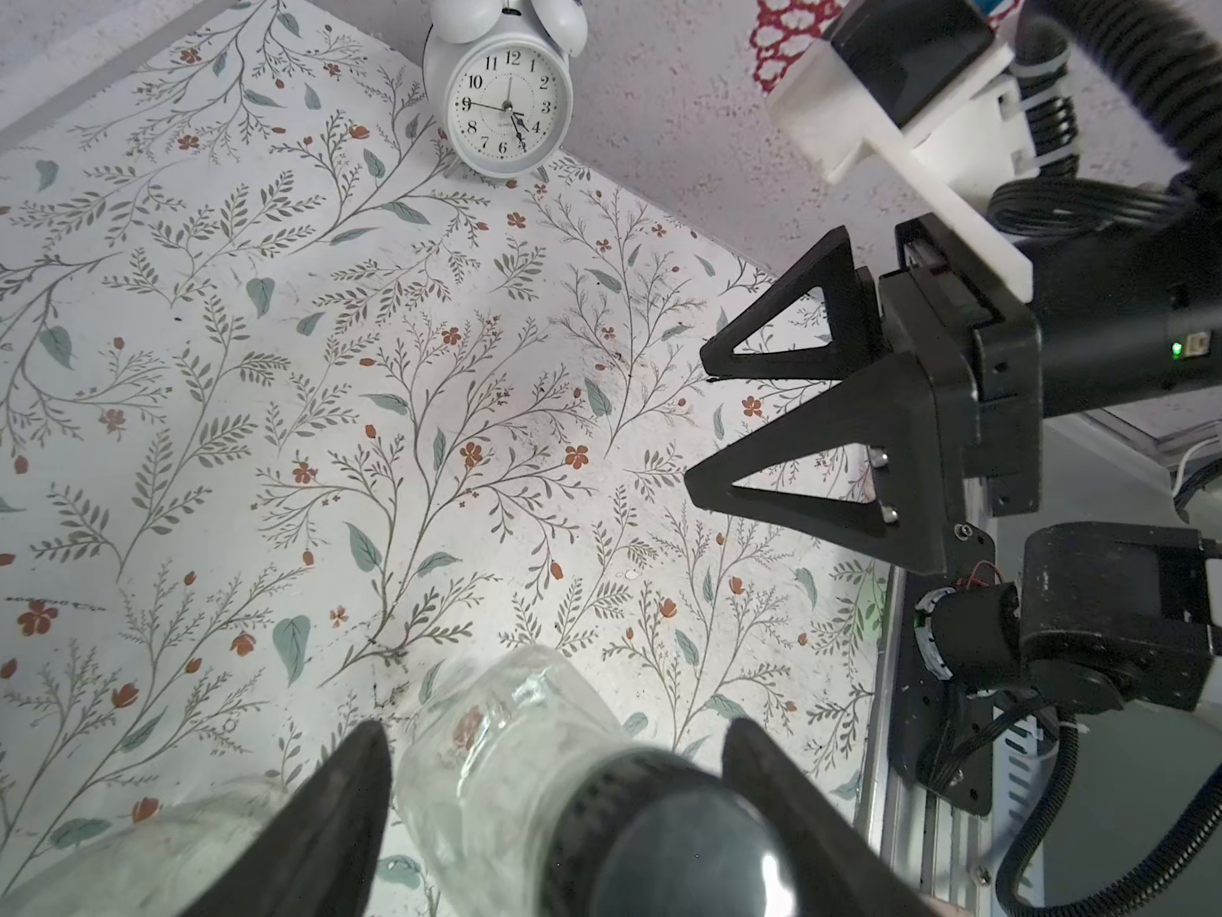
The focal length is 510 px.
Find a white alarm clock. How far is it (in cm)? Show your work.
Position in the image: (501, 46)
Opposite edges: (426, 89), (572, 89)
Apparent size = 572 - 426 = 146 px
True size ≈ 10.9 cm
Distance = focal length · true size / apparent size = 510 · 10.9 / 146 = 38.1 cm
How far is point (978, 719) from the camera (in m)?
0.356
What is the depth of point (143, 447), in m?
0.300
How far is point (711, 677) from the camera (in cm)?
32.8
